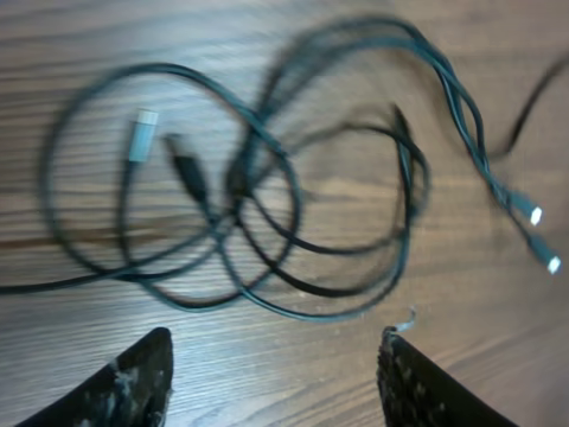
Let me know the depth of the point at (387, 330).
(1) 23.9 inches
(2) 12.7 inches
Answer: 2
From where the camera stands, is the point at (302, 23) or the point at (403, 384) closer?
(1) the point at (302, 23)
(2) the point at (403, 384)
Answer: 2
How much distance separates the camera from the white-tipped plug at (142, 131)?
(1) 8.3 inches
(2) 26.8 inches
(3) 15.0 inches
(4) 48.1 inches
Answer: 1
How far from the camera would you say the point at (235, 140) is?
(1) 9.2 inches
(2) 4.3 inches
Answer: 1
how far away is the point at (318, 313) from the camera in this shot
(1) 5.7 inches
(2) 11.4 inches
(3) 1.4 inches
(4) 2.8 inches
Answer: 2
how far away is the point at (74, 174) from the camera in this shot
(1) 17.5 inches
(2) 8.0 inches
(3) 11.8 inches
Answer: 2
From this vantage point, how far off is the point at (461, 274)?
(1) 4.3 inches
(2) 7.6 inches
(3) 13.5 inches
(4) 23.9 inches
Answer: 3
